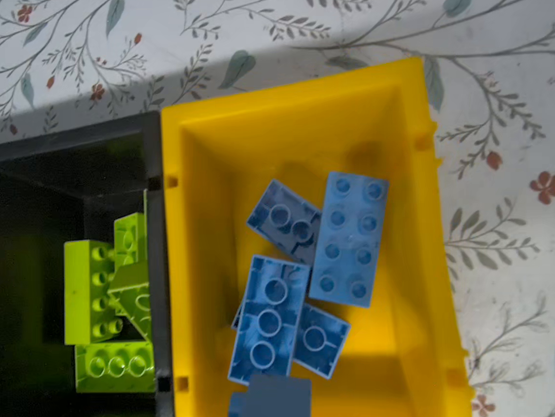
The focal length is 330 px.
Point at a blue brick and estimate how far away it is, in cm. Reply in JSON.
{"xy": [356, 195], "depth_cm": 17.1}
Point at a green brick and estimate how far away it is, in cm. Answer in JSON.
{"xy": [90, 321], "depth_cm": 21.4}
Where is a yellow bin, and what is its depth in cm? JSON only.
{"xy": [350, 122], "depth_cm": 16.6}
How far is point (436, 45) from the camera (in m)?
0.212
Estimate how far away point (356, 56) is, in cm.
22.2
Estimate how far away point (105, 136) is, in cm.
16.8
